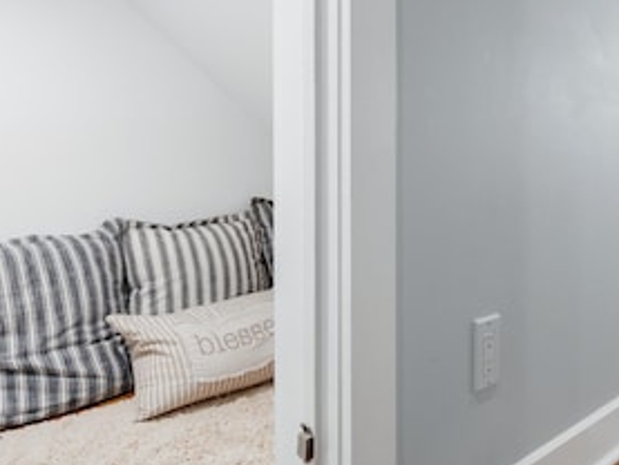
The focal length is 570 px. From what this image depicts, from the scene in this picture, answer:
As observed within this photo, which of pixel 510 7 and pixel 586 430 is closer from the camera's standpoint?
pixel 510 7

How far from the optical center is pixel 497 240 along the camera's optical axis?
1.03 meters

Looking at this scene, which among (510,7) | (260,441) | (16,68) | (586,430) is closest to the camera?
(510,7)

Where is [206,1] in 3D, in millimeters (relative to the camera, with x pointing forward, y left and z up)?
(1945, 371, 833)

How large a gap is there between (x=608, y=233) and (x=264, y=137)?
5.37 ft

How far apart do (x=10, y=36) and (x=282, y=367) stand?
5.45 ft

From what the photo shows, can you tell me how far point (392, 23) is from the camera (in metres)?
0.79

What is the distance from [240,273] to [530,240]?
1325mm

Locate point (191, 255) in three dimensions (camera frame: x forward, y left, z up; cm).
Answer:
(211, 44, -7)

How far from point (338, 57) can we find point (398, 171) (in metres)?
0.20

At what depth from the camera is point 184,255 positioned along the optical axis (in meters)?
2.10

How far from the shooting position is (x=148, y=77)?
224cm

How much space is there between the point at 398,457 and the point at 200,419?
915 millimetres

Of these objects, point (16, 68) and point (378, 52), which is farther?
point (16, 68)

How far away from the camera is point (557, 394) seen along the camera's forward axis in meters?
1.20

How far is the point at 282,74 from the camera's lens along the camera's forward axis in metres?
0.84

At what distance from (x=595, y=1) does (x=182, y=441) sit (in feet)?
4.79

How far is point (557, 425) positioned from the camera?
1.22 meters

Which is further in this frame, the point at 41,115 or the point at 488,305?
the point at 41,115

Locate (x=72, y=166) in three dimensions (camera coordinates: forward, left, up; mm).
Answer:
(2088, 893, 256)

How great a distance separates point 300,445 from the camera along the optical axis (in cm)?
88

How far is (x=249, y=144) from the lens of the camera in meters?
2.58

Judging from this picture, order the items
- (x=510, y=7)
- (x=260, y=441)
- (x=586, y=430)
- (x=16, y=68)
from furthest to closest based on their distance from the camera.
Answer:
(x=16, y=68) → (x=260, y=441) → (x=586, y=430) → (x=510, y=7)
